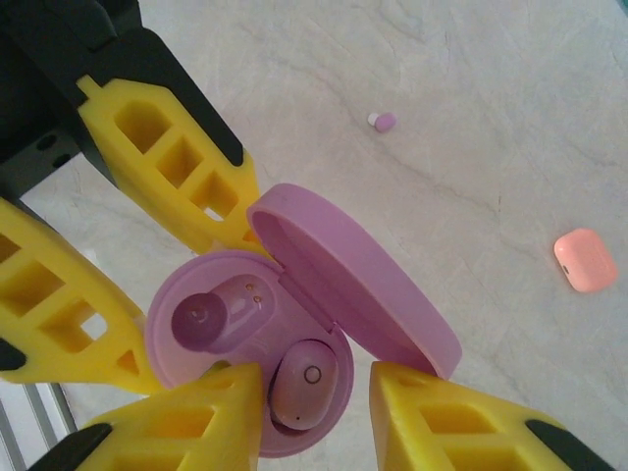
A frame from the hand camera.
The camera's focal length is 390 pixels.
### What is the Euclidean distance from the gripper fingertips to the pink case at (587, 264)? In centimeters, please. Digits only.
38.1

### How much left-right adjustment before the fingers are lined up with the earbud at (306, 378)? In centimeters, please. Digits only. Count left as positive.
0.2

